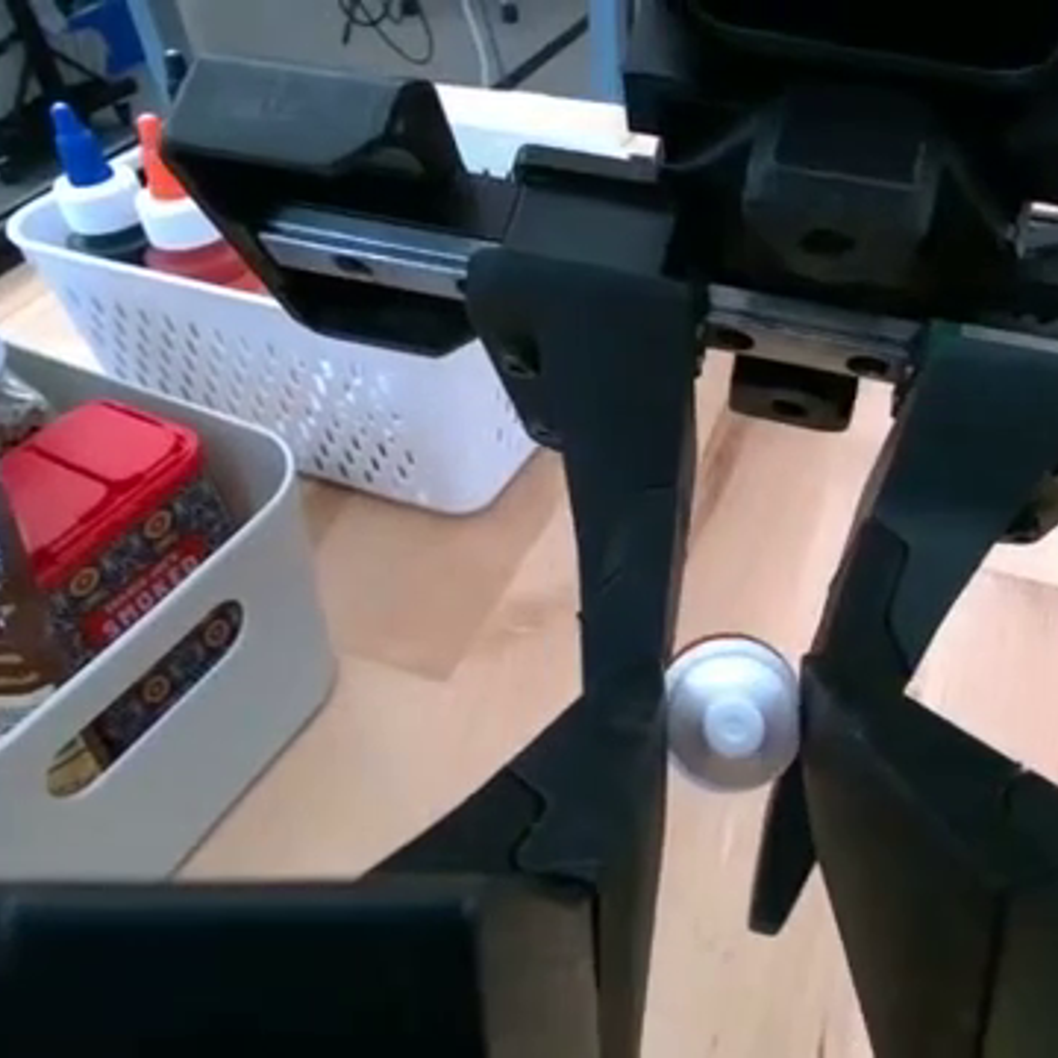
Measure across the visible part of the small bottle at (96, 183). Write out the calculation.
Physical size: about 2.9 cm
Endpoints: (53, 190), (134, 177)
Size in the image = sqrt((134 - 53)^2 + (190 - 177)^2) = 82 px
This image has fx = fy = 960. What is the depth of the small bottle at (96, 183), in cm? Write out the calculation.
Depth = focal length * physical size / size in the image = 960 * 2.9 / 82 = 34.0 cm
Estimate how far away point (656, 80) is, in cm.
12.0
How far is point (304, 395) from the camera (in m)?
0.321
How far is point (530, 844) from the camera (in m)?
0.064
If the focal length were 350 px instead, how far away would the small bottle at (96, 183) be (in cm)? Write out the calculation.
Depth = focal length * physical size / size in the image = 350 * 2.9 / 82 = 12.4 cm
